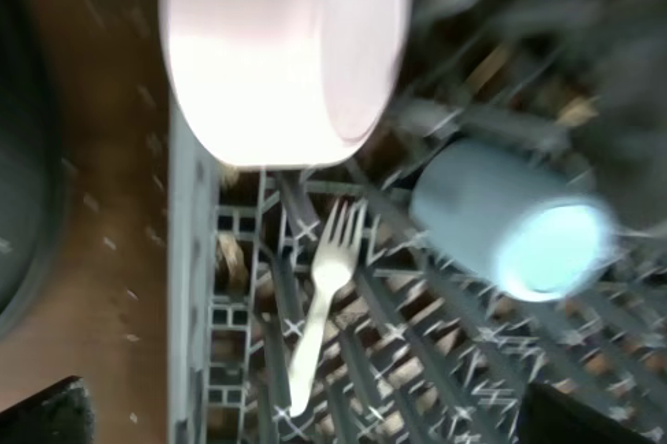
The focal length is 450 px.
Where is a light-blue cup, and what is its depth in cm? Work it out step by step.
Pixel: (523, 229)
Edges: (481, 277), (543, 169)
Span in pixels = sqrt((543 - 481)**2 + (277 - 169)**2) = 125 px
Real span ~ 6.0 cm
Depth = focal length * real span / span in pixels = 450 * 6.0 / 125 = 21.6 cm
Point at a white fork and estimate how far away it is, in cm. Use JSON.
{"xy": [334, 262], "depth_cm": 28.0}
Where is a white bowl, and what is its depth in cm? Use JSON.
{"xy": [282, 60], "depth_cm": 14.7}
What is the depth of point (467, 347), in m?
0.34
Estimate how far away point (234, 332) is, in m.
0.31
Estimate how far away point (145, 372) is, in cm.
32.8
